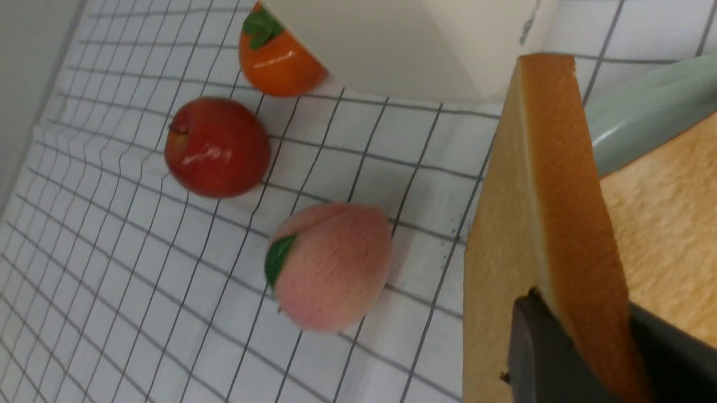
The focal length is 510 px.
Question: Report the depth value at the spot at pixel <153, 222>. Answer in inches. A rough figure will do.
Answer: 24 inches

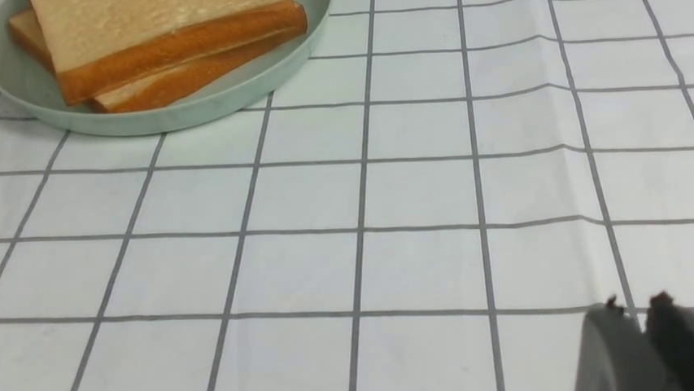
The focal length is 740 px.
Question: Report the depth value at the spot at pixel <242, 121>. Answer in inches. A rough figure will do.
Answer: 13 inches

